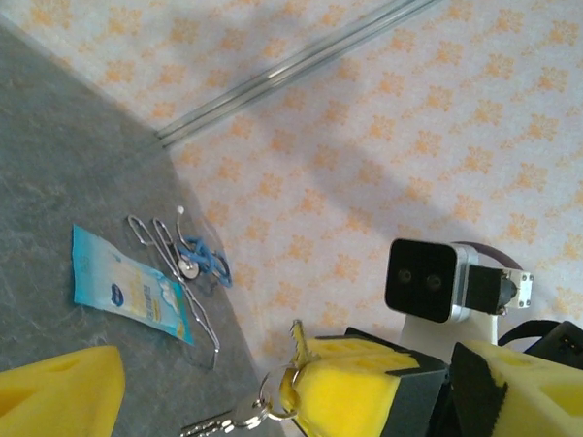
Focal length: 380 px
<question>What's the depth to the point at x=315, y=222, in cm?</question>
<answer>Roughly 74.4 cm from the viewpoint.</answer>
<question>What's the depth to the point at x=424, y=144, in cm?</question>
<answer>Depth: 73.1 cm.</answer>
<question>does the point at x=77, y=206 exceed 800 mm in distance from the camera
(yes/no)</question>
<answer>No</answer>
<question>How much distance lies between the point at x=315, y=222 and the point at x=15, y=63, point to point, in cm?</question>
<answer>My estimate is 51.6 cm.</answer>
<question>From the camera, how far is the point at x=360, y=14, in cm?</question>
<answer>75.3 cm, roughly.</answer>
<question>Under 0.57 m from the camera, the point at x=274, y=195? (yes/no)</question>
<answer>No</answer>
